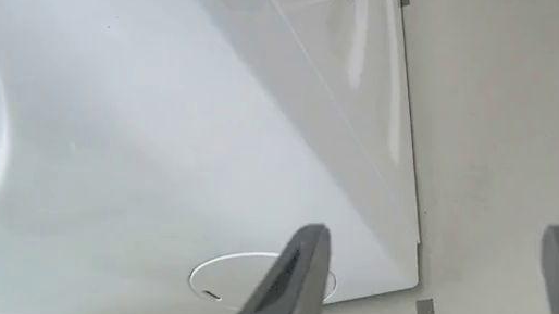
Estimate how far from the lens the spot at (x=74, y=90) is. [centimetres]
28.6 cm.
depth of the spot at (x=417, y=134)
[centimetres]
58.8 cm.
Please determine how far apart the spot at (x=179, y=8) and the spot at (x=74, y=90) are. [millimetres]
77 mm.
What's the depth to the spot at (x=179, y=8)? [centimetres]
24.1 cm.
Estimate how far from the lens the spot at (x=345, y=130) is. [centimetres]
36.0 cm.
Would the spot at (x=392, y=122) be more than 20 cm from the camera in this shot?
Yes.
